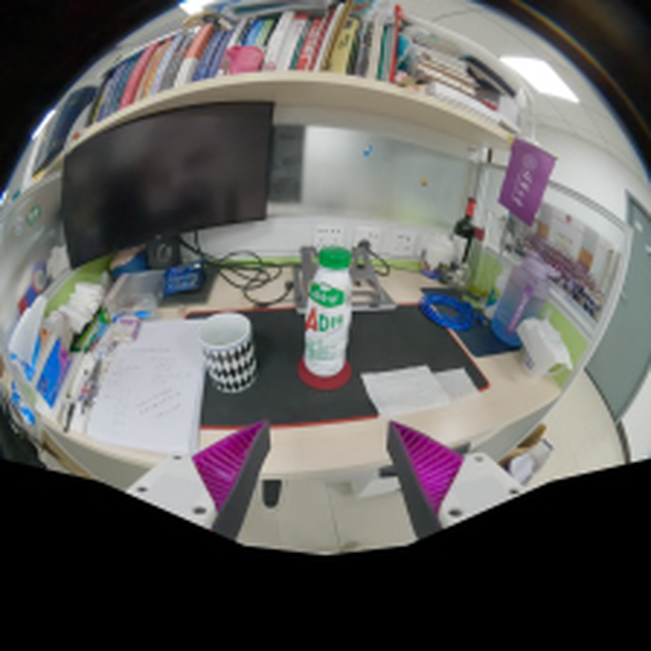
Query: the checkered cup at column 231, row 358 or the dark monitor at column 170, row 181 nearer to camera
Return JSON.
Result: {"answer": "checkered cup"}
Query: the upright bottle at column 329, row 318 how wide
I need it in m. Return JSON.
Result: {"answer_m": 0.059}
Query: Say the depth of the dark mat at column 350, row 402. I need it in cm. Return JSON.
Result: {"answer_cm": 36.9}
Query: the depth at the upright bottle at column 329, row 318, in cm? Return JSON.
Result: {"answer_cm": 34.1}
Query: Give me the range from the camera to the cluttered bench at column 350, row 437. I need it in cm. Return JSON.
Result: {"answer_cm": 32.1}
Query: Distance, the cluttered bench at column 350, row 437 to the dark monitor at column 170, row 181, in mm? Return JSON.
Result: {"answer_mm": 619}
